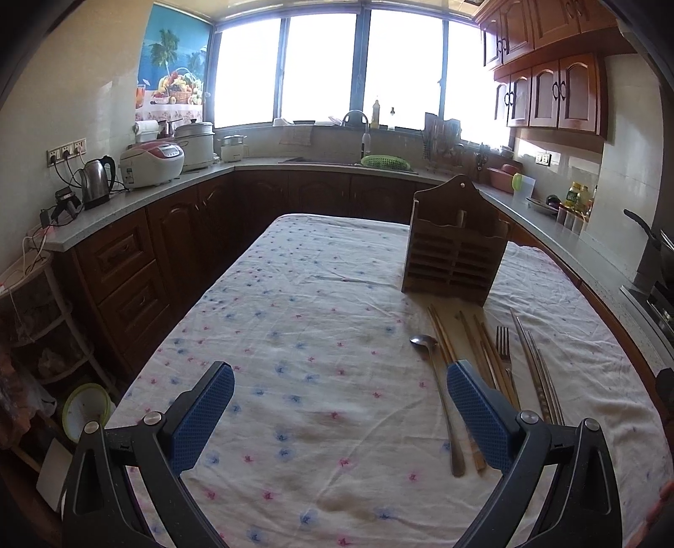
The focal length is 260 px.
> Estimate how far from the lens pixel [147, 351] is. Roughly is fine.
0.8 meters.
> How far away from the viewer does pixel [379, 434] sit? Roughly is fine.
0.2 meters.
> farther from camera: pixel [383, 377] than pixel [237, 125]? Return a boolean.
False
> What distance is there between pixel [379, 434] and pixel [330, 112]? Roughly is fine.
2.2 meters.
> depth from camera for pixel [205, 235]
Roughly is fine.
1.2 meters.
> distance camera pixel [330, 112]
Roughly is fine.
1.7 meters.
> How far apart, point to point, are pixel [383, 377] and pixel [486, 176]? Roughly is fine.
1.8 meters.
